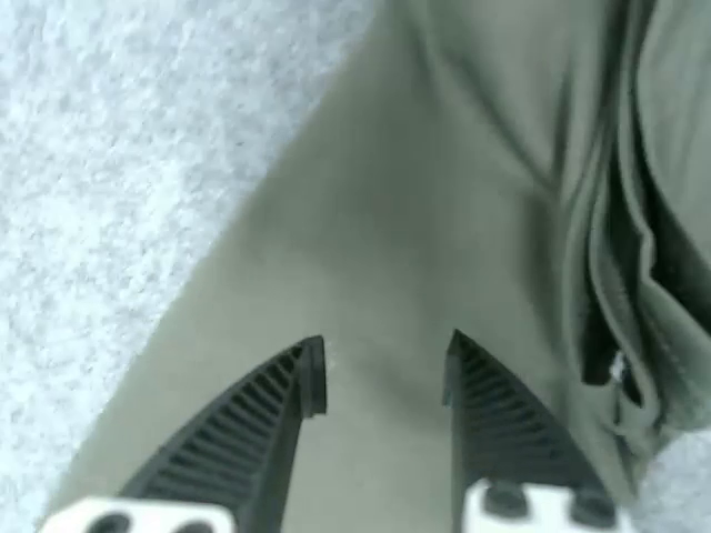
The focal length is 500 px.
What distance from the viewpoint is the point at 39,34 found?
0.574ft

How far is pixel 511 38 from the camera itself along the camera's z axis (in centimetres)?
14.3

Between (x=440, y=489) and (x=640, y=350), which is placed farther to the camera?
(x=440, y=489)

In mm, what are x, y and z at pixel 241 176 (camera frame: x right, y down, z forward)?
(-38, -31, 169)

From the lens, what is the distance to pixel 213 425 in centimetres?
9.7

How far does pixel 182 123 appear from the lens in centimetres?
17.0

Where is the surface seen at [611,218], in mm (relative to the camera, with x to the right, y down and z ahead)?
(73, -14, 143)

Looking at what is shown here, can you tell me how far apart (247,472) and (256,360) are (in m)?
0.09

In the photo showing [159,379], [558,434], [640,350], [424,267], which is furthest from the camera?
[159,379]

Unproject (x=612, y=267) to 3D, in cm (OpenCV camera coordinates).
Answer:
(7.3, 0.0, 14.3)

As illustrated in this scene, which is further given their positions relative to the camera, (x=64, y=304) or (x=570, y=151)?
(x=64, y=304)

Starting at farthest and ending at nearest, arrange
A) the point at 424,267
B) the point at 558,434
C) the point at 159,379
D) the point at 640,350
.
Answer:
the point at 159,379 → the point at 424,267 → the point at 640,350 → the point at 558,434

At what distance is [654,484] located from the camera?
0.528 ft

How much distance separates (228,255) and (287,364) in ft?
0.21

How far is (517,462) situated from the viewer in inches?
3.34

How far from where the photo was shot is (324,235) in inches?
6.58

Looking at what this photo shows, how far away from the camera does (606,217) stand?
142 millimetres

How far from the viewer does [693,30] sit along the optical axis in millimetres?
131

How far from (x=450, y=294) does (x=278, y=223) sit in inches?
2.44

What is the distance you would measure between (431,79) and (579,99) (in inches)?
1.68

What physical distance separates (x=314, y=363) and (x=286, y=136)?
0.08m
